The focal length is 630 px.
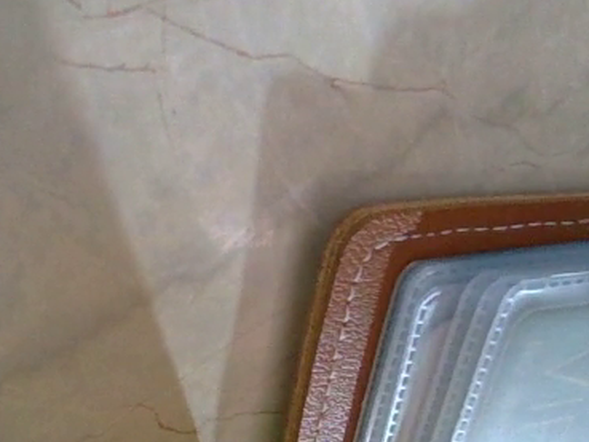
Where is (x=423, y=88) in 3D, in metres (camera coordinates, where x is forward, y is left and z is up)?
(0.076, -0.014, 0.015)

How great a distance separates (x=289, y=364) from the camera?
8.5cm

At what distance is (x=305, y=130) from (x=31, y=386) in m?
0.043

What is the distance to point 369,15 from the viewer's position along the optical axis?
0.068m

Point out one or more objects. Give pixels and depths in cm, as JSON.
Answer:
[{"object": "card holder", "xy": [337, 337], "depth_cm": 8.1}]

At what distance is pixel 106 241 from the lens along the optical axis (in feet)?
0.213

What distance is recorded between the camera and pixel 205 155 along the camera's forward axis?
6.6 cm

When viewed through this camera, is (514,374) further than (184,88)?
Yes

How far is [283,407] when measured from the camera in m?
0.088

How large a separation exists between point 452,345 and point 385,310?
0.011 metres

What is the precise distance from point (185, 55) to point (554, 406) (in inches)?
2.87

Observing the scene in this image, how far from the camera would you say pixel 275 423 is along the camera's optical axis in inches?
3.51

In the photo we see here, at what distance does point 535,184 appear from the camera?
0.091 meters

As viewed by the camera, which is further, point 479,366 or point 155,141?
point 479,366

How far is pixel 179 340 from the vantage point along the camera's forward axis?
0.246ft

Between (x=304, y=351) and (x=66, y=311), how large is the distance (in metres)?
0.031

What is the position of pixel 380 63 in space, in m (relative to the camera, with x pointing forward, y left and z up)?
(0.071, -0.009, 0.017)
